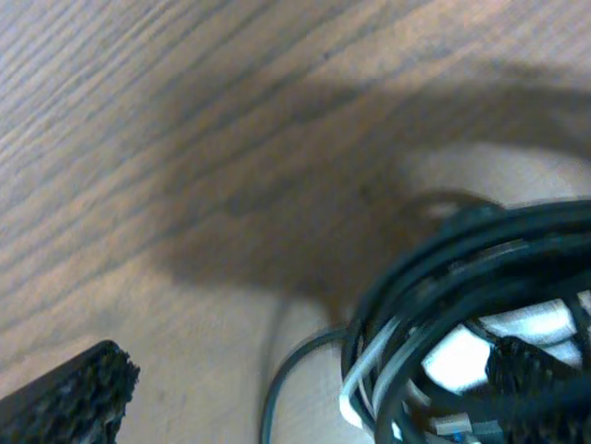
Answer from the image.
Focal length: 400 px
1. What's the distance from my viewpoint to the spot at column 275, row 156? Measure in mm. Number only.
152
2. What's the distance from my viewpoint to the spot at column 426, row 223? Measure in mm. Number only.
140
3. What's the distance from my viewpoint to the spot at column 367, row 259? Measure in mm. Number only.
145
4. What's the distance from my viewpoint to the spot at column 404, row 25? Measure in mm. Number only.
139
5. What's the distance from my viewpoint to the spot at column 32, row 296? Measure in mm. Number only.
180
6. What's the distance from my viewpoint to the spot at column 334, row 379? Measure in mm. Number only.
150
